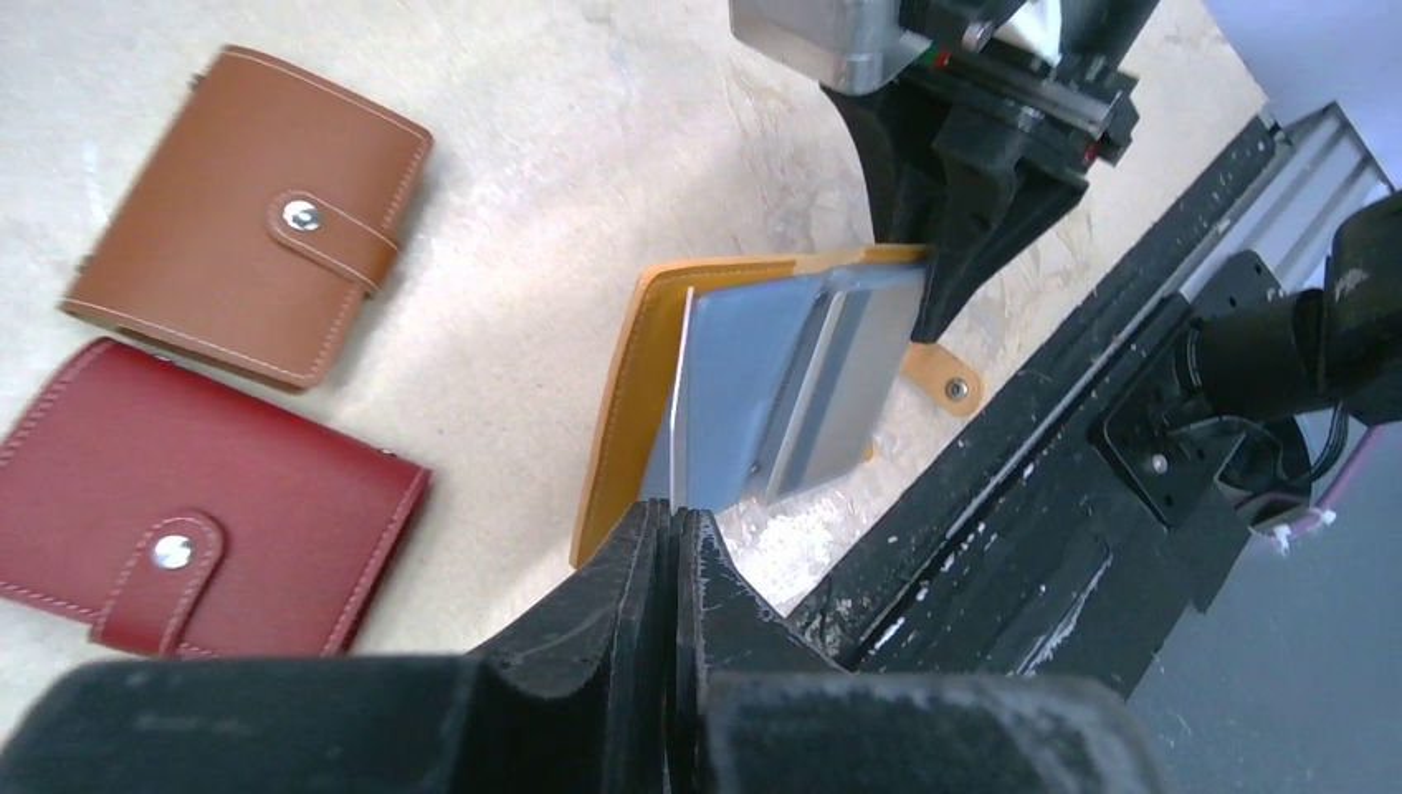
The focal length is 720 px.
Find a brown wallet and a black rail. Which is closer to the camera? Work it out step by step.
Brown wallet: at (248, 199), depth ≈ 23.2 cm
Black rail: at (1025, 497), depth ≈ 34.7 cm
Comparison: 23.2 < 34.7
Answer: brown wallet
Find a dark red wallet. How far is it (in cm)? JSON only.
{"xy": [199, 513], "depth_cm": 20.7}
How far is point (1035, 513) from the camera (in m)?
0.347
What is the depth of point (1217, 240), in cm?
45.5
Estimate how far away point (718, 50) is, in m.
0.342
